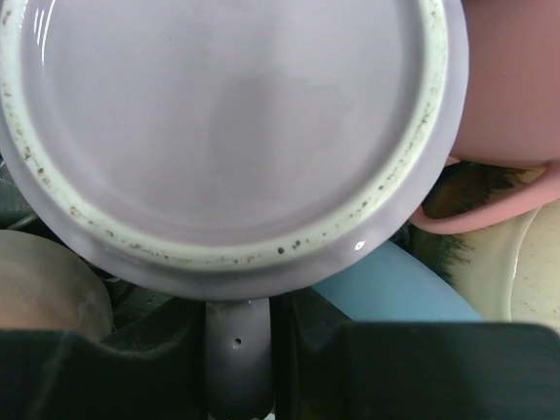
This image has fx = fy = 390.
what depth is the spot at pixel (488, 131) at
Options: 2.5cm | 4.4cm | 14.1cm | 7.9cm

14.1cm

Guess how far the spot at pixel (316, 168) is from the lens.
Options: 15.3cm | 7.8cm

7.8cm

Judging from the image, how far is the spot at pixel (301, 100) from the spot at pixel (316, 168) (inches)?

0.6in

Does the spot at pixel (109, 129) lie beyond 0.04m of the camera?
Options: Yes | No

Yes

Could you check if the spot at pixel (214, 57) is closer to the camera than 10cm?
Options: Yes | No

Yes

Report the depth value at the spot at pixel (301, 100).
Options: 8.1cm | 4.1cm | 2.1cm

8.1cm

